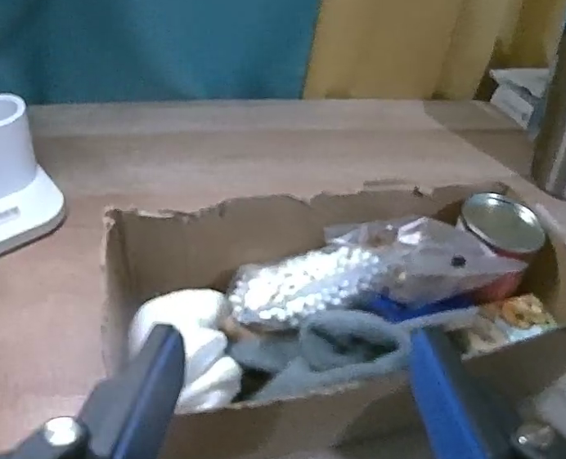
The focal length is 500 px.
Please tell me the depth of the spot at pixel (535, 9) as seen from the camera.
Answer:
568 millimetres
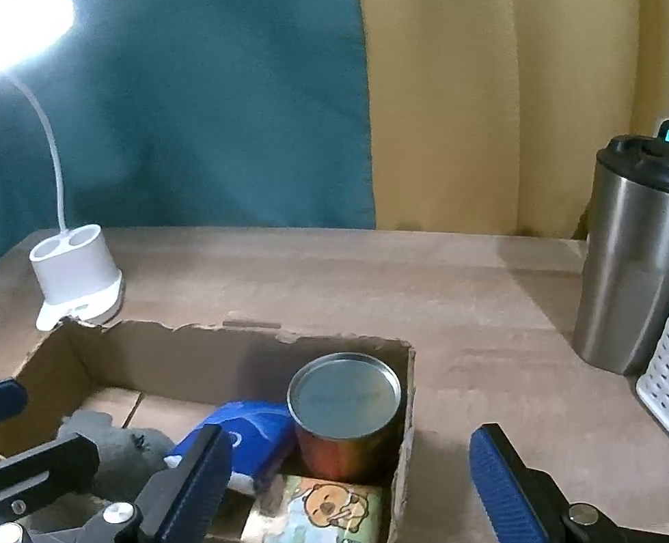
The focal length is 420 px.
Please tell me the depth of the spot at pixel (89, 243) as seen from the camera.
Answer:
384 millimetres
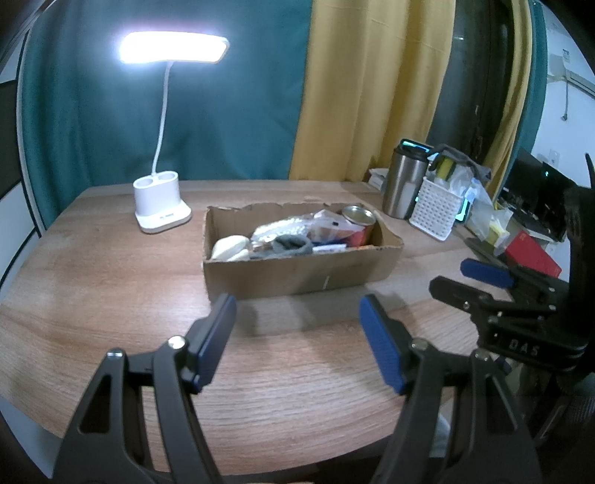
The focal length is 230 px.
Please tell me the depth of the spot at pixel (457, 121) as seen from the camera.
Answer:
825 millimetres
